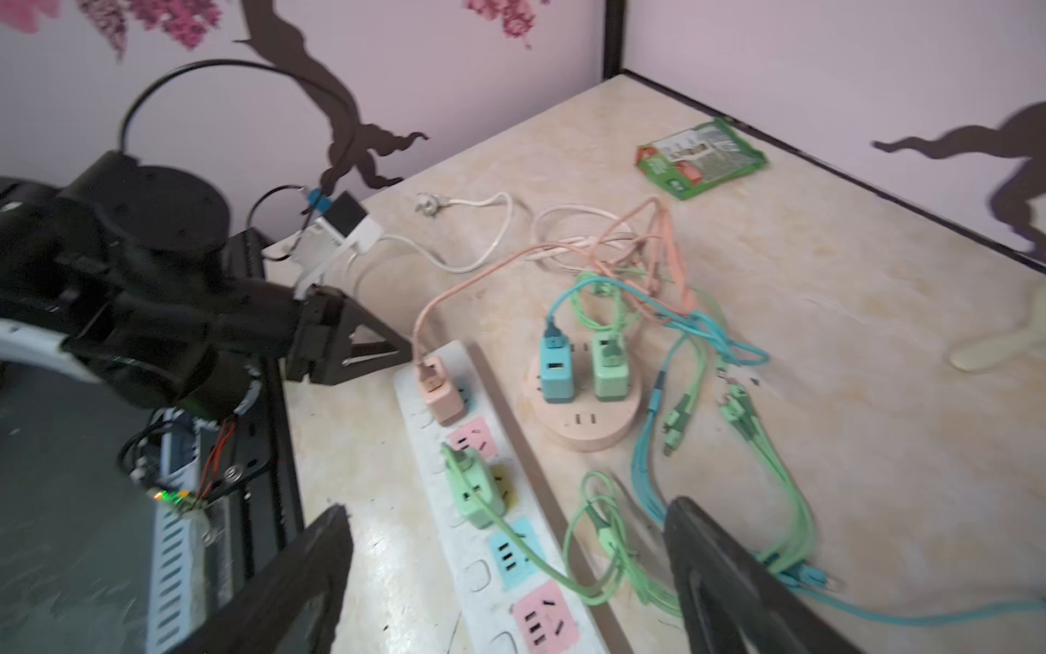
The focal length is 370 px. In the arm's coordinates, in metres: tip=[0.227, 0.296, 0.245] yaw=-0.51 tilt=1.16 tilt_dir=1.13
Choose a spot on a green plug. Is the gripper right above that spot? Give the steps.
Green plug: at (469, 491)
Where the gripper would land: (548, 590)
Error right in the picture ≈ -0.047 m
Error up in the picture ≈ 0.048 m
Picture right, in the arm's axes = (cos(yaw), sin(yaw)) = (cos(-0.51), sin(-0.51)) = (0.873, -0.488)
Picture up, in the arm's axes = (-sin(yaw), cos(yaw)) = (0.488, 0.873)
Move = error right * picture right + error up * picture up = -0.047 * (0.873, -0.488) + 0.048 * (0.488, 0.873) = (-0.018, 0.065) m
New position = tip + move = (0.227, 0.296) + (-0.018, 0.065) = (0.209, 0.361) m
Distance to move = sqrt((-0.018)^2 + 0.065^2) = 0.067 m
Lined up (within 0.02 m)? 0.067 >= 0.02, so no
